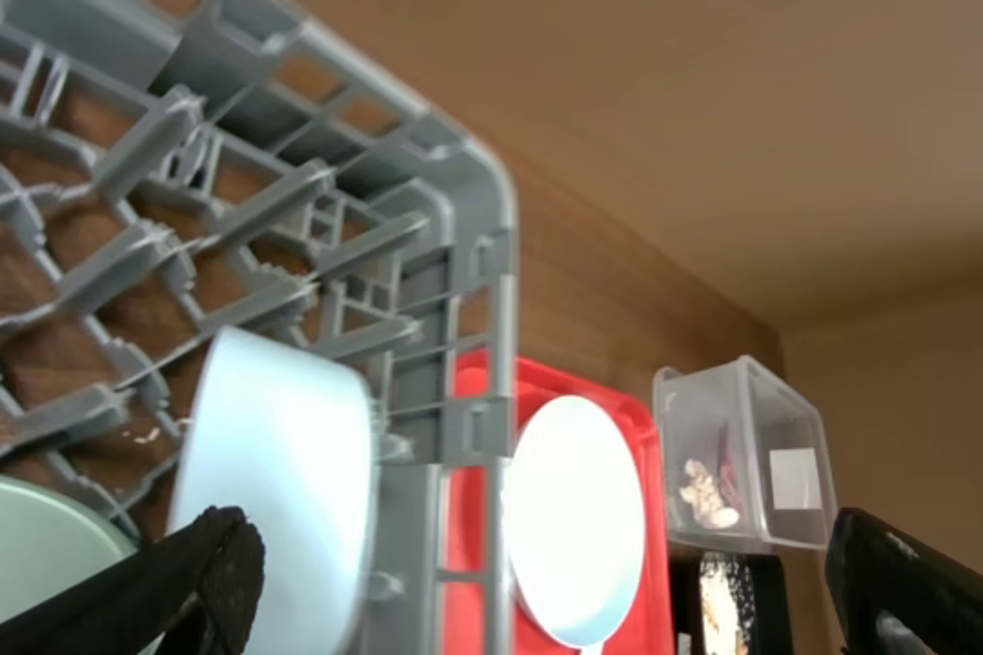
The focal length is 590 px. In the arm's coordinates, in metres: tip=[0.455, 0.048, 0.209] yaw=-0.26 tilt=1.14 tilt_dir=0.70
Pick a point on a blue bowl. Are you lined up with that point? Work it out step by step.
Blue bowl: pixel (273, 492)
Going straight down, the gripper lands at: (94, 549)
Error right in the picture ≈ 0.003 m
Error up in the picture ≈ 0.014 m
Picture right, in the arm's axes = (cos(yaw), sin(yaw)) = (cos(-0.26), sin(-0.26)) = (0.966, -0.257)
Picture up, in the arm's axes = (-sin(yaw), cos(yaw)) = (0.257, 0.966)
Move = error right × picture right + error up × picture up = 0.003 × (0.966, -0.257) + 0.014 × (0.257, 0.966) = (0.006, 0.013) m
Goal = tip + move = (0.455, 0.048) + (0.006, 0.013) = (0.461, 0.061) m
Distance to move = √(0.006² + 0.013²) = 0.014 m
Lined up (within 0.02 m)? 0.014 < 0.02, so yes
